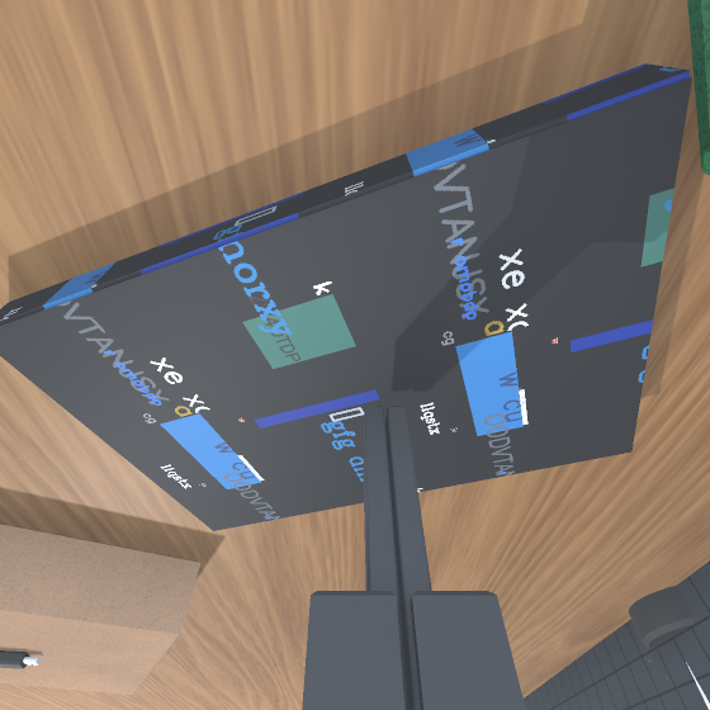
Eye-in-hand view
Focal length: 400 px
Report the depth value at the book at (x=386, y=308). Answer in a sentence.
From where the picture was taken, the book at (x=386, y=308) is about 4.2 inches away.
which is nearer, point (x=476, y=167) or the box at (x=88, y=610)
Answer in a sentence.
In this photo, of point (x=476, y=167) and the box at (x=88, y=610), the one closer to the camera is point (x=476, y=167).
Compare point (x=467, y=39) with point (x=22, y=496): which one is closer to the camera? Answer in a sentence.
Of point (x=467, y=39) and point (x=22, y=496), the one in front from the camera's view is point (x=467, y=39).
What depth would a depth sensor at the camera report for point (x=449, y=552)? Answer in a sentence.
The camera sees point (x=449, y=552) at a depth of 9.4 inches.
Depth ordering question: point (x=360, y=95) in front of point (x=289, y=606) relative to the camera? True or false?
true
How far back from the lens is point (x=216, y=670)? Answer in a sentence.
Along the camera's viewing axis, point (x=216, y=670) is 16.2 inches out.
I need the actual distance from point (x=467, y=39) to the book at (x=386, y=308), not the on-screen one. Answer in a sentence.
The 3D distance between point (x=467, y=39) and the book at (x=386, y=308) comes to 2.4 inches.
